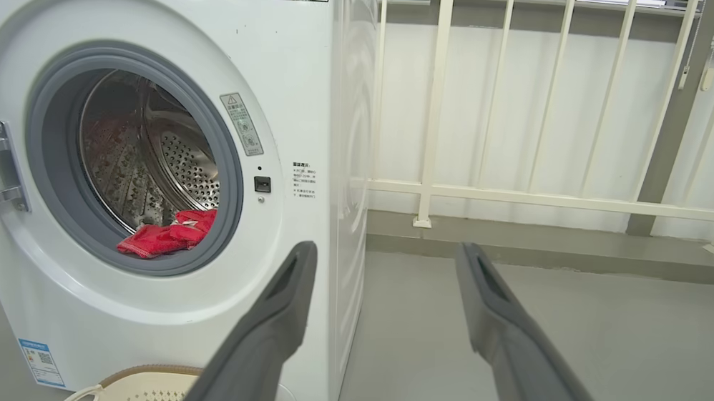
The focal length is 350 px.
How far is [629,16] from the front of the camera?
1092mm

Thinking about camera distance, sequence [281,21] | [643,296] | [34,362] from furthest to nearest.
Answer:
[643,296]
[34,362]
[281,21]

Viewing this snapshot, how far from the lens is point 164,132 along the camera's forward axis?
888 millimetres

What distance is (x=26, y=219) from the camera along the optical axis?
1.852 ft

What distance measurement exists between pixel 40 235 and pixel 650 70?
69.80 inches

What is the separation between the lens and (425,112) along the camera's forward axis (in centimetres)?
135.1

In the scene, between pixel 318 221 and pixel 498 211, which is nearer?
pixel 318 221

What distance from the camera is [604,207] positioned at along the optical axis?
1278 millimetres

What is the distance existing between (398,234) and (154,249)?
89.0 cm

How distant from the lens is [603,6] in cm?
114.1

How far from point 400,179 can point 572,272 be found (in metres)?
0.734

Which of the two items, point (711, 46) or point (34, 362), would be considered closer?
point (34, 362)

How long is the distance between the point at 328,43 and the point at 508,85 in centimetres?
109.8

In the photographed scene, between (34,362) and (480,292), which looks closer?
(480,292)

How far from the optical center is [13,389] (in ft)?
2.257

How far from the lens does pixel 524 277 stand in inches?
46.63

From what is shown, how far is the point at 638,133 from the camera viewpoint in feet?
4.213

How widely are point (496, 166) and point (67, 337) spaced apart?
1361mm

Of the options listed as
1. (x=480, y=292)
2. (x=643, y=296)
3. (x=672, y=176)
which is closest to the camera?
(x=480, y=292)

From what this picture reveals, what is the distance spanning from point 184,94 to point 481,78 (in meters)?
1.133

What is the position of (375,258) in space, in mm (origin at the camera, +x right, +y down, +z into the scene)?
(67, 213, 1285)

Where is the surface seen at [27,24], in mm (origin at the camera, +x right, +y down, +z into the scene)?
(-429, -229, 467)

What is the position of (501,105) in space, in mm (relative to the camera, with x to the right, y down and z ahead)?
(540, -360, 1316)
